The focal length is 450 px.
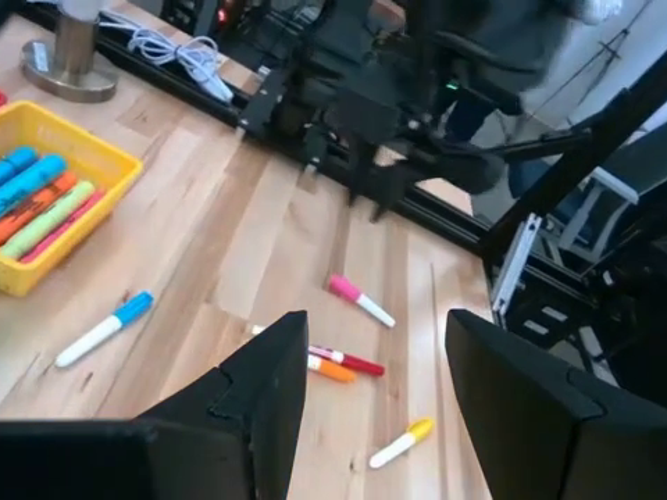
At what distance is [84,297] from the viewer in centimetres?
35.6

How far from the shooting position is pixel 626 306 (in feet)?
2.404

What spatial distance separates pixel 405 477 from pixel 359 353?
12.1 centimetres

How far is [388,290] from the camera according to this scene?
54.5 centimetres

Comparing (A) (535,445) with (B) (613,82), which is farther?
(B) (613,82)

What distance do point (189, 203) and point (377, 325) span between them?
0.241 metres

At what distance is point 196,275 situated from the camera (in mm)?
422

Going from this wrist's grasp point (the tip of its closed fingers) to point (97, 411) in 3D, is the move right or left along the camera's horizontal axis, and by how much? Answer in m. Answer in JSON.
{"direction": "left", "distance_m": 0.173}

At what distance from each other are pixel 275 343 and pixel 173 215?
0.407 metres

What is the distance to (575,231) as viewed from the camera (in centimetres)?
197.9

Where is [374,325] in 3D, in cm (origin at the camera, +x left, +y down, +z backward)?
(-4.5, 8.3, -49.2)

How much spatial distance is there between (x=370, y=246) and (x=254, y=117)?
9.24 inches

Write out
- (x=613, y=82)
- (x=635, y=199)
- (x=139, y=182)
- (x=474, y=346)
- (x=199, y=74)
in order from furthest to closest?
(x=613, y=82)
(x=635, y=199)
(x=199, y=74)
(x=139, y=182)
(x=474, y=346)

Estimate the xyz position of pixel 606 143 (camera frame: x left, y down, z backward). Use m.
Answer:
(-0.346, -0.135, -0.562)

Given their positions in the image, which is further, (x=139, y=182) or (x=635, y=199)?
(x=635, y=199)

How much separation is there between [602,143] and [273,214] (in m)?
0.424

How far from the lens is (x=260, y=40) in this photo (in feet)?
8.263

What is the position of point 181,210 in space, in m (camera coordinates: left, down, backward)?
(0.158, -0.041, -0.470)

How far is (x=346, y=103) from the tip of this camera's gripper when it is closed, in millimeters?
247

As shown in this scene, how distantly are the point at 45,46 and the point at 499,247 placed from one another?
0.649 meters

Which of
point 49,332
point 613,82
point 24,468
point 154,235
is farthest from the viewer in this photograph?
point 613,82

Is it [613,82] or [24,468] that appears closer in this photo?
[24,468]

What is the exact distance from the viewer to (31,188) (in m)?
0.363

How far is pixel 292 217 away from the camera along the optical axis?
1.803 feet

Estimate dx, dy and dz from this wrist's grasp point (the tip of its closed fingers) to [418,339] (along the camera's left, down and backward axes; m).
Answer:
(-0.086, 0.083, -0.404)

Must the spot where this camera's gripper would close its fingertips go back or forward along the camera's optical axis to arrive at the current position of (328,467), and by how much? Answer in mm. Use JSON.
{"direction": "forward", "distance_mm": 249}

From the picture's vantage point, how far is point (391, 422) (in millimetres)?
417
